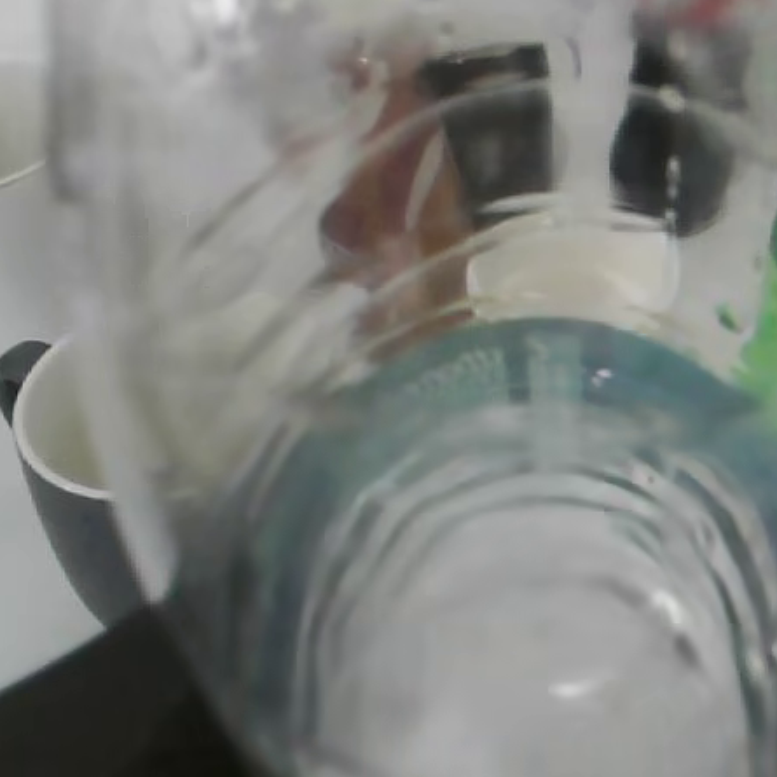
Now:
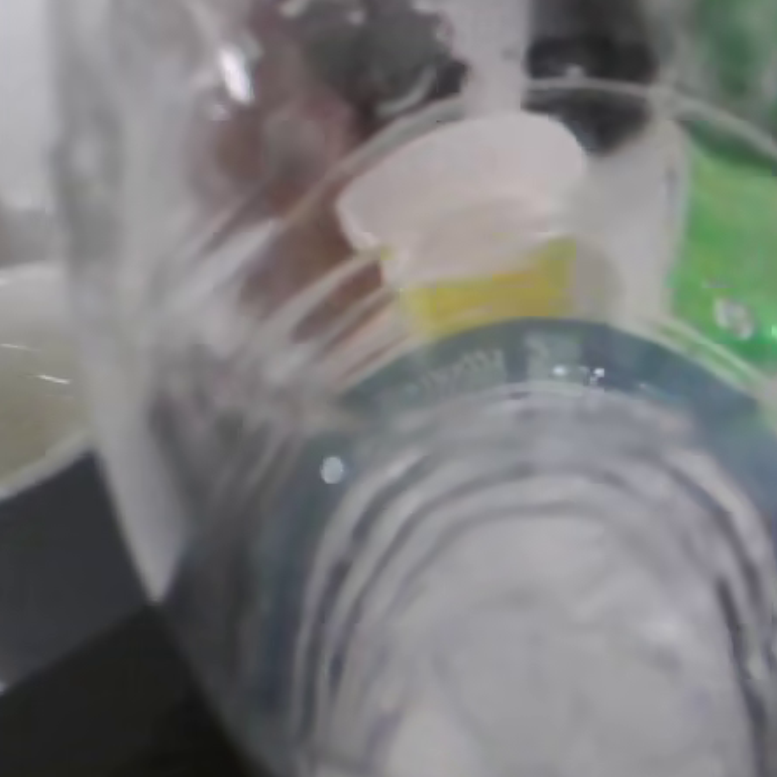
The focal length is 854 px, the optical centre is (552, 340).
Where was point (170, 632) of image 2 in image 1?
on the gripper
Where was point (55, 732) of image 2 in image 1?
on the gripper
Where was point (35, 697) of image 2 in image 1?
on the gripper
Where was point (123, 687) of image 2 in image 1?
on the gripper
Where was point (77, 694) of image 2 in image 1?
on the gripper
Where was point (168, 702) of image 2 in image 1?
on the gripper
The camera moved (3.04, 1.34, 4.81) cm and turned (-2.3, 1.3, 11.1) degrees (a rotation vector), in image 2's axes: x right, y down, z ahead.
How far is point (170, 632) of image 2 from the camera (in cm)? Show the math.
In image 1: it moves with the camera, so can't triangulate
Depth ~ 7.6 cm
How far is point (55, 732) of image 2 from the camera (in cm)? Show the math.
In image 1: it moves with the camera, so can't triangulate
Depth ~ 6.1 cm
